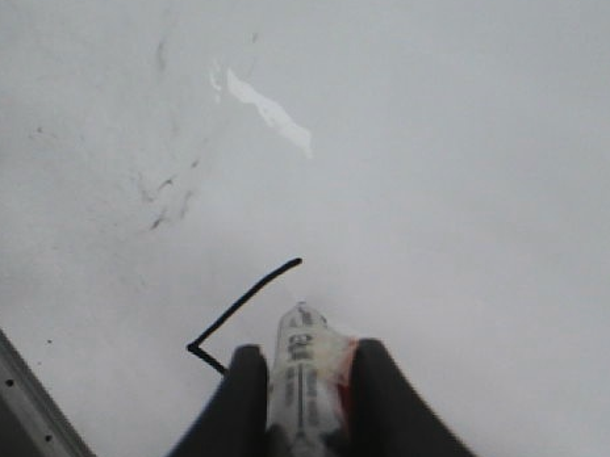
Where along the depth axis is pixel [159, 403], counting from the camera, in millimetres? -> About 249 millimetres.
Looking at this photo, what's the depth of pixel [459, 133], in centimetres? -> About 19.7 centimetres.
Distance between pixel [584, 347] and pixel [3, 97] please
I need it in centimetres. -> About 26.3 centimetres.
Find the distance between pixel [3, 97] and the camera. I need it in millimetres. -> About 298 millimetres.
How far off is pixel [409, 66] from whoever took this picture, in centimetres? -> About 20.5 centimetres.
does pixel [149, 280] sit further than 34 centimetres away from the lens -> No.
